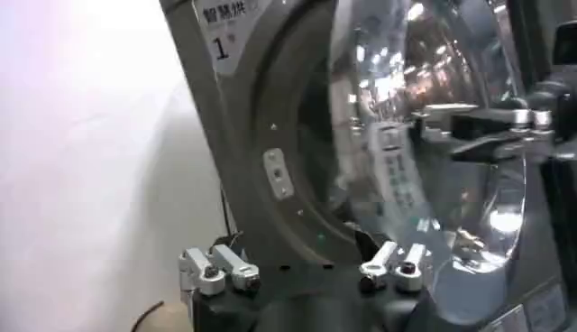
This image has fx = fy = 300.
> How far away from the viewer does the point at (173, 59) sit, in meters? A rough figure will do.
About 1.20 m.
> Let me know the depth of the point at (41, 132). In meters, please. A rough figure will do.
About 1.02 m.
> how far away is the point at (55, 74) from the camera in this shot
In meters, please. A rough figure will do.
About 1.05 m.
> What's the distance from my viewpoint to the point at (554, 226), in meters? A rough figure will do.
About 0.71 m.
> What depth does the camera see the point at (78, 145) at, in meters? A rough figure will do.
About 1.06 m.
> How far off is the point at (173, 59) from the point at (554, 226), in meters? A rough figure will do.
About 1.35 m.
